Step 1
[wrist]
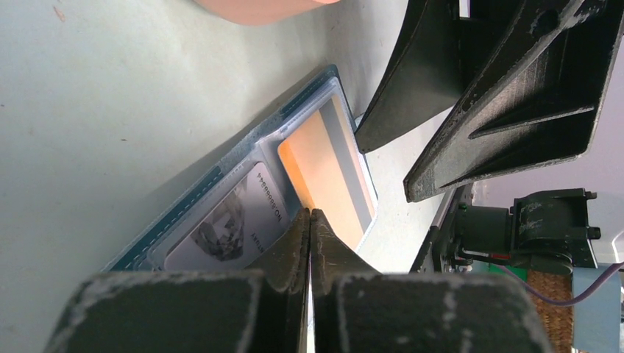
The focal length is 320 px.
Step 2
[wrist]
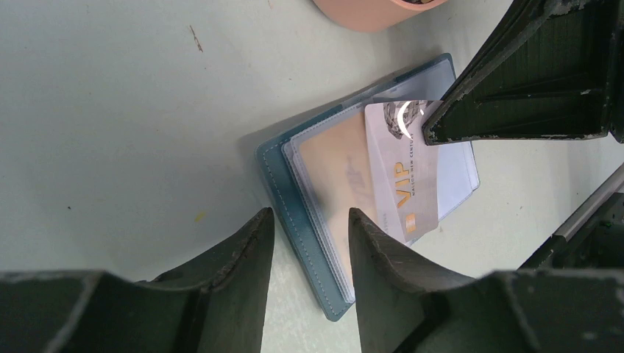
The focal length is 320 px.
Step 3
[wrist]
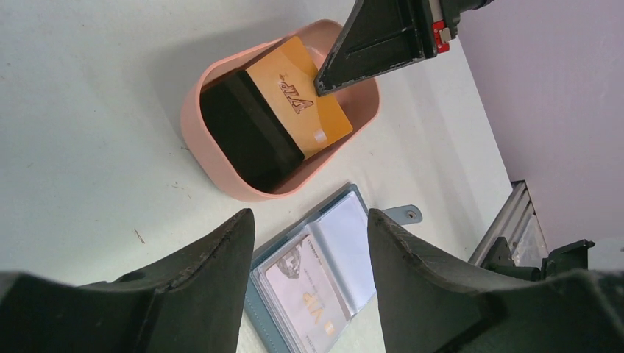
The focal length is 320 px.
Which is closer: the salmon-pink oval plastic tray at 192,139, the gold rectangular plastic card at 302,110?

the salmon-pink oval plastic tray

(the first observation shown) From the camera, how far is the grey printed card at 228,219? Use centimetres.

around 11.1 cm

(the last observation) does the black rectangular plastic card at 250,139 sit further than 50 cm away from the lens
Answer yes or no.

no

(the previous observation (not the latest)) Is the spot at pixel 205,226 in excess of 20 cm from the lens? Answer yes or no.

no

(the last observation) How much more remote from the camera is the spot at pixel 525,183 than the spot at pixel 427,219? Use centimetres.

around 26.9 cm

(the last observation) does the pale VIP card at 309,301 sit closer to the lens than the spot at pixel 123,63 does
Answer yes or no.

no

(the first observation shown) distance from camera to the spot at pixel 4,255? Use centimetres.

around 7.3 cm

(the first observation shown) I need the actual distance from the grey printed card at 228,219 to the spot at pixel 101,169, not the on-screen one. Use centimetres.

around 4.1 cm

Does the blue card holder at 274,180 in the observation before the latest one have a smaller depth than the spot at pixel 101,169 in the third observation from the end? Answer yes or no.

no

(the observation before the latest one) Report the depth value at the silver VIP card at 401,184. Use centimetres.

around 18.5 cm

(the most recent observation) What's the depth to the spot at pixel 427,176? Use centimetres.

around 42.6 cm

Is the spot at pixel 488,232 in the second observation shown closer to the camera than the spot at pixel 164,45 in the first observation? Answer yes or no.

no

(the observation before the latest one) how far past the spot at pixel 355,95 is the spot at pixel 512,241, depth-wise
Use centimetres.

around 10.9 cm

